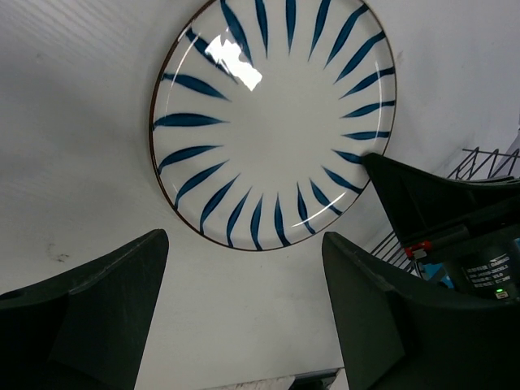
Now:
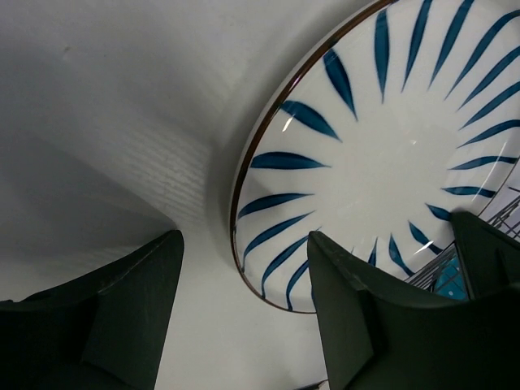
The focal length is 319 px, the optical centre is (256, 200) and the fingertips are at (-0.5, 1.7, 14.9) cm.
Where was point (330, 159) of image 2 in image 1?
[226, 116]
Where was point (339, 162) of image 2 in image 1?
[235, 118]
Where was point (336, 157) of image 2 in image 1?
[231, 114]
